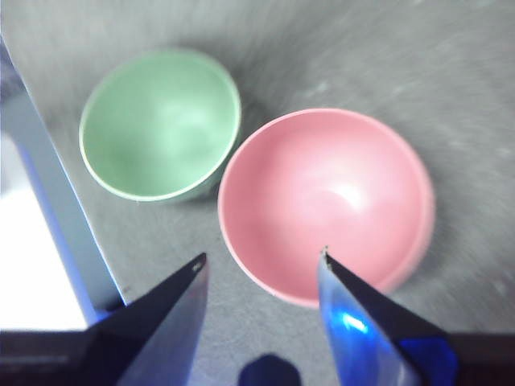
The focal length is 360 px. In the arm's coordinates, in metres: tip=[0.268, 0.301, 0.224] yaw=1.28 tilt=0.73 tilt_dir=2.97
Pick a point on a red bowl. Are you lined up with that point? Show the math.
Red bowl: at (326, 200)
Where the gripper would land, going straight down: (279, 290)
Gap right in the picture ~ 0.041 m
Gap up in the picture ~ 0.087 m
Picture right, in the arm's axes = (cos(yaw), sin(yaw)) = (cos(1.28), sin(1.28)) = (0.287, 0.958)
Picture up, in the arm's axes = (-sin(yaw), cos(yaw)) = (-0.958, 0.287)
Move = gap right * picture right + gap up * picture up = 0.041 * (0.287, 0.958) + 0.087 * (-0.958, 0.287) = (-0.072, 0.064) m
Goal = tip + move = (0.268, 0.301) + (-0.072, 0.064) = (0.196, 0.365) m
Distance to move = sqrt((-0.072)**2 + 0.064**2) = 0.096 m
Lined up (within 0.02 m)? 0.096 >= 0.02, so no
